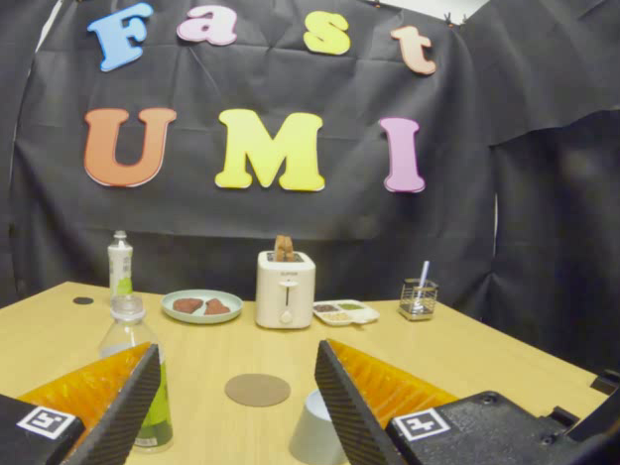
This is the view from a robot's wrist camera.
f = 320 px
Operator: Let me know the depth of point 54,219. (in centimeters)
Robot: 78 cm
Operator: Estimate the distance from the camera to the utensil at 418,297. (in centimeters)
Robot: 77 cm
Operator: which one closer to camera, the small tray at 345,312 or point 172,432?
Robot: point 172,432
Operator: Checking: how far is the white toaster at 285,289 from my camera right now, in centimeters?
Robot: 67 cm
